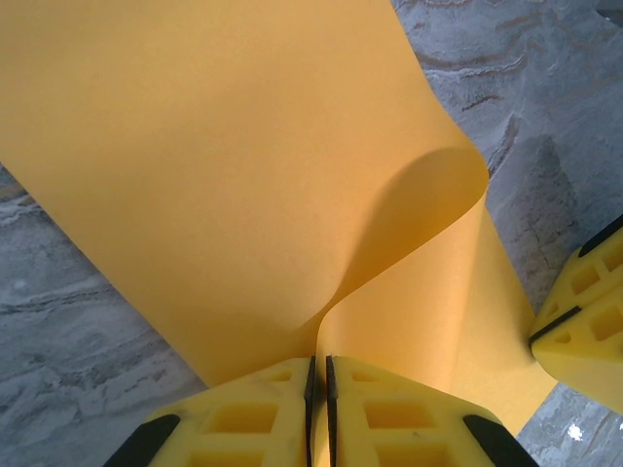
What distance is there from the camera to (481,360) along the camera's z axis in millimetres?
126

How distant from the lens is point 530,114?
12.6 centimetres

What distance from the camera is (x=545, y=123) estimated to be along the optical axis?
13.0cm

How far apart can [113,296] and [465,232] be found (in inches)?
3.73

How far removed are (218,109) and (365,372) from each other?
65 mm

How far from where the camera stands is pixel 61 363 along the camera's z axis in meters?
0.075

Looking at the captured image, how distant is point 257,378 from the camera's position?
0.076 m

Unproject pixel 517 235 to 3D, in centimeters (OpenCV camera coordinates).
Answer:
(6.8, 0.1, 12.9)

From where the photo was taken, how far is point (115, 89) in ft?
0.246

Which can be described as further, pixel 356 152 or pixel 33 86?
pixel 356 152

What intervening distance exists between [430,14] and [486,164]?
47 millimetres

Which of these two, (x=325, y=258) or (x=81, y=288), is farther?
(x=325, y=258)

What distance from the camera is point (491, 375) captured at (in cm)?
12.9

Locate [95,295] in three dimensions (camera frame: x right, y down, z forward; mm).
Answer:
(-45, 12, 77)

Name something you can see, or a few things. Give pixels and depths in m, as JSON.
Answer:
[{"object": "sheet", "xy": [224, 165], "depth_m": 0.085}]

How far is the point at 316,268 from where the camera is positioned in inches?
3.81

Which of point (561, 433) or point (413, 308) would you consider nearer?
point (413, 308)

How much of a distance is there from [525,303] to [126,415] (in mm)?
126
